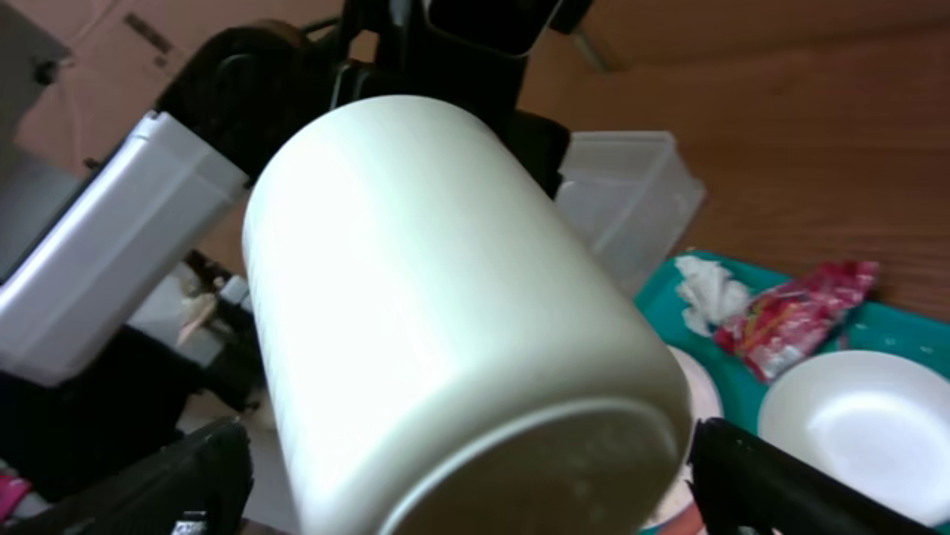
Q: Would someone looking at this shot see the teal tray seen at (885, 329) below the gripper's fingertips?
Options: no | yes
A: no
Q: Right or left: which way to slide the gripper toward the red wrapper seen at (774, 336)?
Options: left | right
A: right
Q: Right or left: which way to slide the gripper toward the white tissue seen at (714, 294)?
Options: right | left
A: right
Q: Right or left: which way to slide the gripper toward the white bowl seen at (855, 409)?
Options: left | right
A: right
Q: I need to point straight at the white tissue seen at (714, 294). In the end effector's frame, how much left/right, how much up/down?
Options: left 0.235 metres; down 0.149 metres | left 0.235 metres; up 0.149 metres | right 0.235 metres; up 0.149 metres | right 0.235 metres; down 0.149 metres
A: right 0.235 metres; down 0.149 metres
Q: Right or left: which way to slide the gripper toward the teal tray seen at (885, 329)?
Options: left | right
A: right
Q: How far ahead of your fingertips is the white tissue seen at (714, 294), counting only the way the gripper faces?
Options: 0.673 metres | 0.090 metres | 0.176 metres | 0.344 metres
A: 0.344 metres
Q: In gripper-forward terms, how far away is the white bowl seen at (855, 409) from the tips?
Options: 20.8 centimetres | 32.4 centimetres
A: 20.8 centimetres
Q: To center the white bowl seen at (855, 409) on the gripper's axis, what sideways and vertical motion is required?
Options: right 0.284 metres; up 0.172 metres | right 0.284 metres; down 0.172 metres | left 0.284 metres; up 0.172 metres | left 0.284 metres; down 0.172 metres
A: right 0.284 metres; down 0.172 metres
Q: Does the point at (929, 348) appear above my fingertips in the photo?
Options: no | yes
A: yes
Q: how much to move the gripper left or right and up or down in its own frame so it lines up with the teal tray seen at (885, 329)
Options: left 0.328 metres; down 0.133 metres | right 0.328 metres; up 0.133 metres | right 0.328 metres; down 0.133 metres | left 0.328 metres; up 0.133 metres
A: right 0.328 metres; down 0.133 metres
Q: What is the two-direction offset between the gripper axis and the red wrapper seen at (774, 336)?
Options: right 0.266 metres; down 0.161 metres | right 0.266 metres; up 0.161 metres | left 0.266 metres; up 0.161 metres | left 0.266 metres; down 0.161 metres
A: right 0.266 metres; down 0.161 metres
